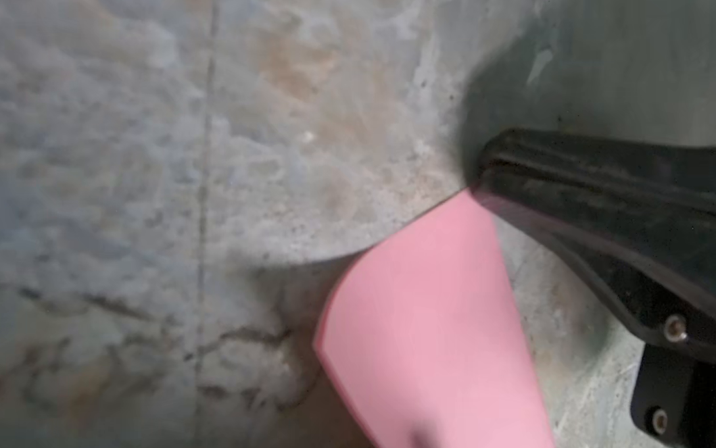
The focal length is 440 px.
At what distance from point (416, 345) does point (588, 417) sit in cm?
9.2

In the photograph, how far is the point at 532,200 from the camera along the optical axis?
8.6 centimetres

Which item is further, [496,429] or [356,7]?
[496,429]

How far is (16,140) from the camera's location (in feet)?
0.190

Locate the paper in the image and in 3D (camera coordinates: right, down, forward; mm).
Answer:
(434, 348), at (17, 25, 94)

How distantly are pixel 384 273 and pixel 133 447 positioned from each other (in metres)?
0.046

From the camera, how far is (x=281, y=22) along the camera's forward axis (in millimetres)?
70

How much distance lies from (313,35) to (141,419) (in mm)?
59

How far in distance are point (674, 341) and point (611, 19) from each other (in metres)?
0.084

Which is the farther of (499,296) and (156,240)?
(499,296)

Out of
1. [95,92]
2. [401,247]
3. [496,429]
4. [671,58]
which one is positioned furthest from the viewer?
[671,58]

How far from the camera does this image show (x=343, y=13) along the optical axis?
0.075 meters

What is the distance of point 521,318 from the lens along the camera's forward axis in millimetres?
112

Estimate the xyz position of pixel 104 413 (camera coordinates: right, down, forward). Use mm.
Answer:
(-34, 24, 66)

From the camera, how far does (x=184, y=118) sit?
0.066 metres

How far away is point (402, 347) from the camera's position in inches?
3.50

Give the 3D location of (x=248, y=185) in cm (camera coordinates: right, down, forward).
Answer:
(-1.6, -0.5, 7.1)

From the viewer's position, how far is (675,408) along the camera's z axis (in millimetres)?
111
